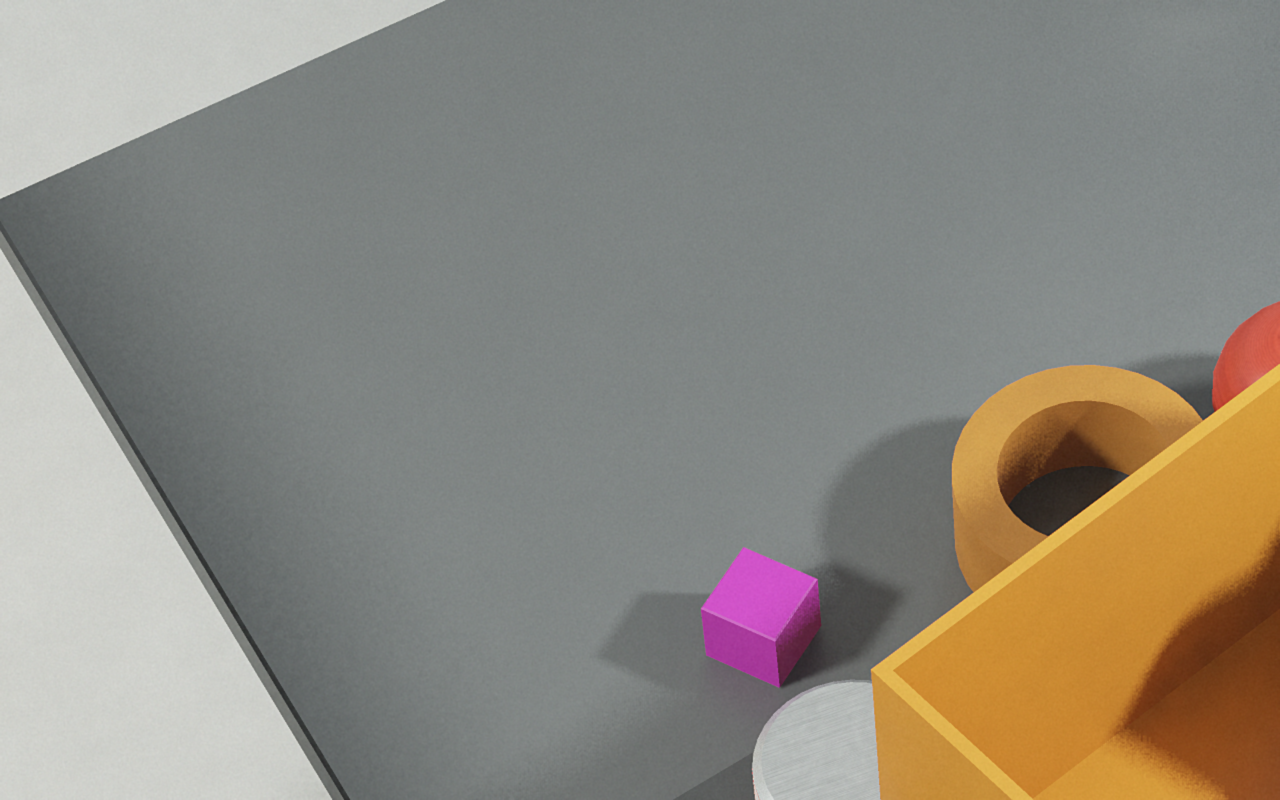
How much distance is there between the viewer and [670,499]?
8.035 ft

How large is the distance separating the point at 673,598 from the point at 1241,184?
34.0 centimetres

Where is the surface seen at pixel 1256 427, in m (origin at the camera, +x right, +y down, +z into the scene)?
(0.252, 0.011, 2.262)

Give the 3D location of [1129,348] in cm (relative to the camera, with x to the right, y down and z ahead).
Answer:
(22.0, -2.3, 248.1)

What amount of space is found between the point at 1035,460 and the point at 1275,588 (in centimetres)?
12.7

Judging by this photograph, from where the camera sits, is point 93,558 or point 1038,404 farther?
point 93,558

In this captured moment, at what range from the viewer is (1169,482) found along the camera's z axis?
7.348 ft

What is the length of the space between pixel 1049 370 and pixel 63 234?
0.48 m

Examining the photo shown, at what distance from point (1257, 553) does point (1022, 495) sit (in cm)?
13.9

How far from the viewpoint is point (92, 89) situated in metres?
3.67

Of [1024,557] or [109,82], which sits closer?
[1024,557]

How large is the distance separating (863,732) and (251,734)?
1.08m

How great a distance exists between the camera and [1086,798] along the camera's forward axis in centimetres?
233.3

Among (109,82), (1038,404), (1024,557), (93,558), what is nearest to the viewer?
(1024,557)

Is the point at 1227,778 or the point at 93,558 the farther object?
the point at 93,558

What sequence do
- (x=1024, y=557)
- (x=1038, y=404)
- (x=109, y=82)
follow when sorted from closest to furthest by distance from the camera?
(x=1024, y=557) < (x=1038, y=404) < (x=109, y=82)

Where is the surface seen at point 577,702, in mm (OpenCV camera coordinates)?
(-27, 131, 2388)

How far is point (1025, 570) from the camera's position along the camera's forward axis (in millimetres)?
2202

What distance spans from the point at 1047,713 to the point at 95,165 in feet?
1.87

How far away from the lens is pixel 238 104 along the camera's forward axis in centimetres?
260.6

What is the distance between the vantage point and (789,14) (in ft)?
8.58

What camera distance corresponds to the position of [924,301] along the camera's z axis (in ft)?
8.22

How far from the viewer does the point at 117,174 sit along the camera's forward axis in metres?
2.59
